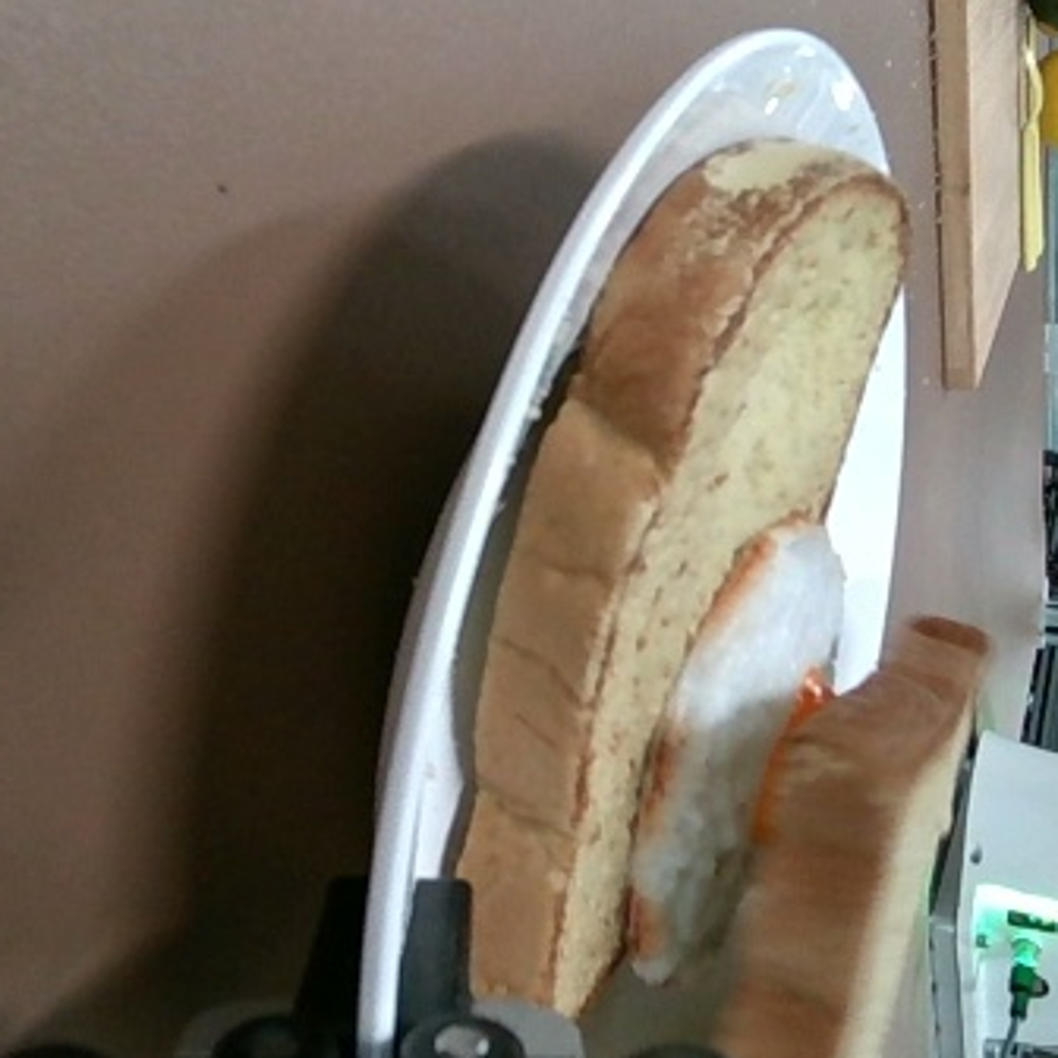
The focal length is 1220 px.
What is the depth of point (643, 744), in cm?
17.6
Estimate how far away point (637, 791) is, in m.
0.181
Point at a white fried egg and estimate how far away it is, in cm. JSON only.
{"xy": [732, 728], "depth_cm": 19.5}
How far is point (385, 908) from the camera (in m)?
0.123
